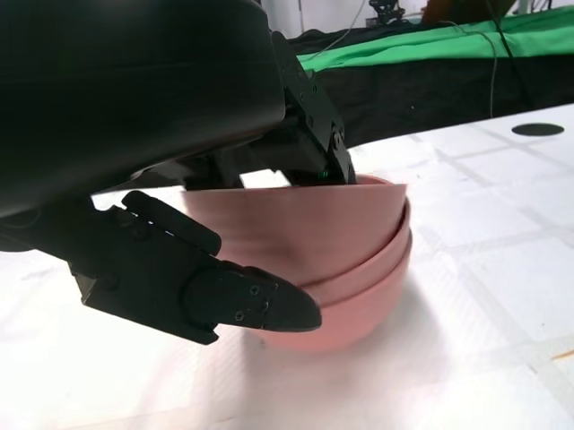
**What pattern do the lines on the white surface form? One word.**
Grid

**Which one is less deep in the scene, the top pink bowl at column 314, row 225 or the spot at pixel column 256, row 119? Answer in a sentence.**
The nearer one is the spot at pixel column 256, row 119.

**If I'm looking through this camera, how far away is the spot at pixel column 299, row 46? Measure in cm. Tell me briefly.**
Maybe 101.4cm.

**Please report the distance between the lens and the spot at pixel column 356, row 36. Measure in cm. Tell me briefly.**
100.7cm.

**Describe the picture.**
A black robotic gripper is at stacked pink bowls on a white table, with black and green cloth in the background.

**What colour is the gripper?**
Black

